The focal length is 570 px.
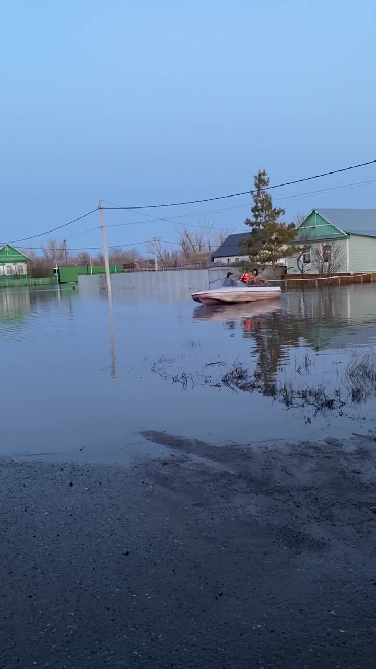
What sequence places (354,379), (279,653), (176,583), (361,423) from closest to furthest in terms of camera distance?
(279,653)
(176,583)
(361,423)
(354,379)

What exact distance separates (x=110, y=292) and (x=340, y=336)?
3133 cm

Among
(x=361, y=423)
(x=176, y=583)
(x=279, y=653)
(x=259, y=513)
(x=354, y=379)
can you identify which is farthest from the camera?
(x=354, y=379)

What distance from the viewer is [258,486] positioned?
514 cm

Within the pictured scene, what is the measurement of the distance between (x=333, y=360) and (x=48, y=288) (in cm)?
5752

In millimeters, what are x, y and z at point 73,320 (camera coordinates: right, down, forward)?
(-4816, -584, 23984)

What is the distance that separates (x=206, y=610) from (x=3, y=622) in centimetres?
117

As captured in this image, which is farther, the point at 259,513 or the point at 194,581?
the point at 259,513

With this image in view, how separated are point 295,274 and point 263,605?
1865 inches

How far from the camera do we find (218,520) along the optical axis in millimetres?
4484

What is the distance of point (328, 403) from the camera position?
806 cm

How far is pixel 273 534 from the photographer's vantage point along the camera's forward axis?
13.8ft

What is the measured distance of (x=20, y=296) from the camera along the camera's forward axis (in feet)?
155

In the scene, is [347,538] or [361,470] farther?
[361,470]

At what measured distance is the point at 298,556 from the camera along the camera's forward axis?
3895 millimetres

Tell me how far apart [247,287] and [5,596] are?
24.7 meters

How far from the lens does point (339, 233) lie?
1860 inches

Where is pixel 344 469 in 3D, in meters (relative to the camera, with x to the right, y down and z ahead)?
(1.50, 1.29, 5.44)

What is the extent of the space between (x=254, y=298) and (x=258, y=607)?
24899mm

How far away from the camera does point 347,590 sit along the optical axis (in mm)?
3477

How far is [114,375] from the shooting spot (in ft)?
37.0

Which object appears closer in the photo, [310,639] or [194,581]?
[310,639]

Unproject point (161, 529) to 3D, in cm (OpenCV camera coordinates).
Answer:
(-20, 150, 438)
